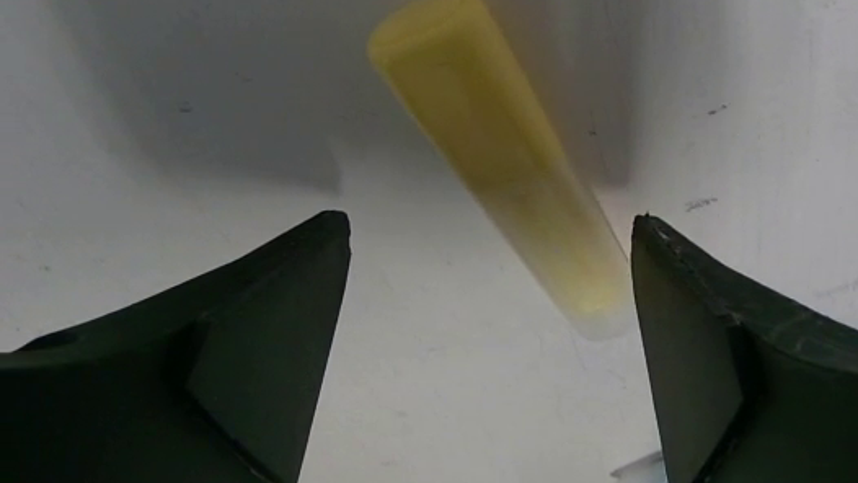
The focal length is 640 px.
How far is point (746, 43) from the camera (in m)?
0.133
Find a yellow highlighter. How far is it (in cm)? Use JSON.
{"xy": [441, 51], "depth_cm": 11.4}
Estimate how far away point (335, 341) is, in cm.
20.9
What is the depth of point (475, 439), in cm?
26.1
